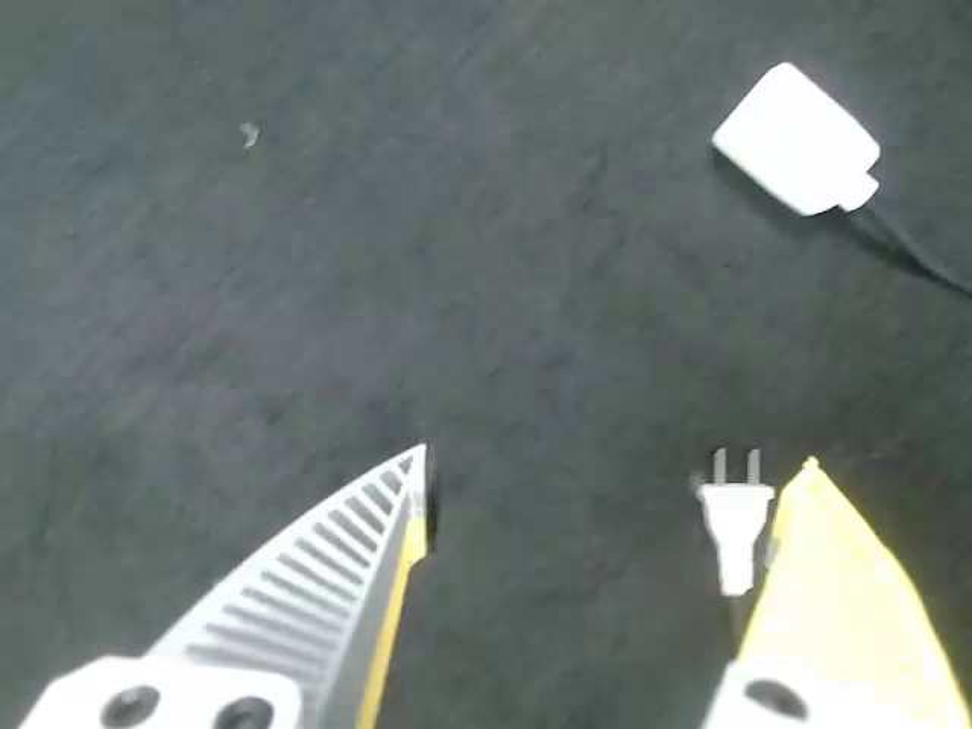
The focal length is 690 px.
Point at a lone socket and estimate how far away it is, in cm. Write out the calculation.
Location: (796, 140)
Edges: (744, 98), (867, 202)
Span in the image = √((867 − 744)² + (202 − 98)²) = 161 px
Physical span ≈ 5.9 cm
Distance from the camera = focal length × physical span ÷ span in the image = 690 × 5.9 ÷ 161 = 25.3 cm
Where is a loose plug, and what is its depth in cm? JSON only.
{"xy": [735, 517], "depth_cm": 26.3}
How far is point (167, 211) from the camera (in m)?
0.267
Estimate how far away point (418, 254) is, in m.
0.265
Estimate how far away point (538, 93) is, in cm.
26.3
